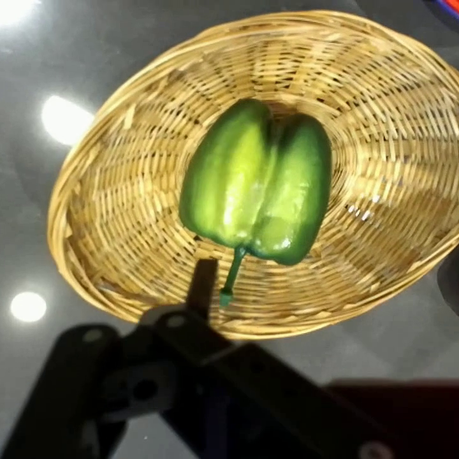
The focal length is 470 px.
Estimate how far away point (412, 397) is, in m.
0.093
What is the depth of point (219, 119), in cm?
23.9
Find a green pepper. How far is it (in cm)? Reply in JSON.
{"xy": [255, 189], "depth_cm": 22.9}
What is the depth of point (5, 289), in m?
0.315
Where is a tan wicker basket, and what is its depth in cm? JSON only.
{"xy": [320, 62], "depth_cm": 26.0}
